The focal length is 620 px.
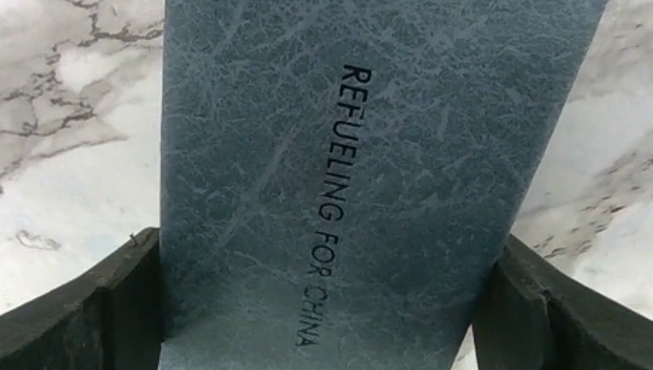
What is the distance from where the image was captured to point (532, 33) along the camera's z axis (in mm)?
91

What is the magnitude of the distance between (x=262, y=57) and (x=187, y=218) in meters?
0.037

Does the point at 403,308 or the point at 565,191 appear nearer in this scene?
the point at 403,308

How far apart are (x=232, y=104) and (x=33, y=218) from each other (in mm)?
98

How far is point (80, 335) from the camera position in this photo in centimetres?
9.5

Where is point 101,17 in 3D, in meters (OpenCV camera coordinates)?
(-0.049, -0.037, 0.137)

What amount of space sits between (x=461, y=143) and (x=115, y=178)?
97mm

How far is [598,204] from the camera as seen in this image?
14.7 centimetres

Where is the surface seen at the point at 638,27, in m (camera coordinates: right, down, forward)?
(0.063, -0.032, 0.121)

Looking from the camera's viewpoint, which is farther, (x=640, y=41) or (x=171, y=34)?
(x=640, y=41)

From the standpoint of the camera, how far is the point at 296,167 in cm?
10.9

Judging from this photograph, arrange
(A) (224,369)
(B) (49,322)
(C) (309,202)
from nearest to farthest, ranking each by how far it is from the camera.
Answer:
(B) (49,322) < (C) (309,202) < (A) (224,369)

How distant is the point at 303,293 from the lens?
0.414 feet

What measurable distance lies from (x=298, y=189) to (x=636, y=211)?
87 millimetres

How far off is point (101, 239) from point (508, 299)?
4.50 inches

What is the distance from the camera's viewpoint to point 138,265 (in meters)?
0.121

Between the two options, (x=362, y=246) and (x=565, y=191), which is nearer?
(x=362, y=246)

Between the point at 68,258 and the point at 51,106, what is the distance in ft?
0.166

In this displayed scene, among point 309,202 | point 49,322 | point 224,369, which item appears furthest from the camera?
point 224,369

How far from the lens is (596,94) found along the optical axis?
0.131 meters

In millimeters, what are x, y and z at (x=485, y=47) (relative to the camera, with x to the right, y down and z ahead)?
(25, -21, 93)

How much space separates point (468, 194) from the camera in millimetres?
108

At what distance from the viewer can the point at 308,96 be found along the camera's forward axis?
102 mm
